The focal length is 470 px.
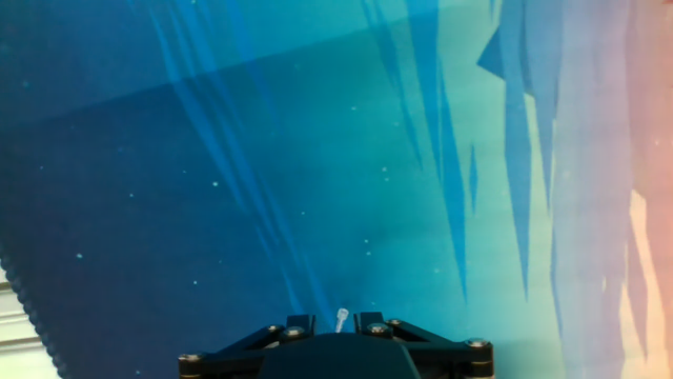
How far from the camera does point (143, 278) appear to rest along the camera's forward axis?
0.939ft

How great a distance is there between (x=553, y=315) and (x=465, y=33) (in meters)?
0.17

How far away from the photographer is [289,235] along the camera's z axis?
0.27m

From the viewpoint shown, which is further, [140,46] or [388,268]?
[388,268]

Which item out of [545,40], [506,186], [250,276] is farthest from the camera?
[250,276]

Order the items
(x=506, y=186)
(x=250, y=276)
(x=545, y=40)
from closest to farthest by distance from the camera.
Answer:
(x=545, y=40)
(x=506, y=186)
(x=250, y=276)

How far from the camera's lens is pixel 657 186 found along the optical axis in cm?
25.4

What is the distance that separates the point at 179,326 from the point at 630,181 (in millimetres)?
272

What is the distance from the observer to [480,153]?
0.829 feet

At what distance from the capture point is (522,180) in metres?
0.26

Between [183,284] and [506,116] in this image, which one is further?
[183,284]

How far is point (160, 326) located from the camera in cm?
29.6

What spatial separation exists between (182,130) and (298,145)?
0.206 feet

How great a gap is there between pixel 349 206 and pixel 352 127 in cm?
4.4

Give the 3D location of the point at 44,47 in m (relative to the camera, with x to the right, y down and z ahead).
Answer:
(-0.154, -0.077, 0.247)

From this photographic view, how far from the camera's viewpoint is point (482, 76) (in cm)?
24.1

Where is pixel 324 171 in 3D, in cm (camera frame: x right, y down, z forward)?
(-0.9, -1.4, 26.0)

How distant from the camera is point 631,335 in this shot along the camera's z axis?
28.2cm

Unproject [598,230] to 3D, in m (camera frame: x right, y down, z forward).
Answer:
(0.142, 0.018, 0.263)

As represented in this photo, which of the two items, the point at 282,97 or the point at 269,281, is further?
the point at 269,281

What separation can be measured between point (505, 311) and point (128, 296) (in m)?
0.23

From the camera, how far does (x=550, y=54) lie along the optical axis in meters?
0.24

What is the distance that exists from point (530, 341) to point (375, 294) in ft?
0.32
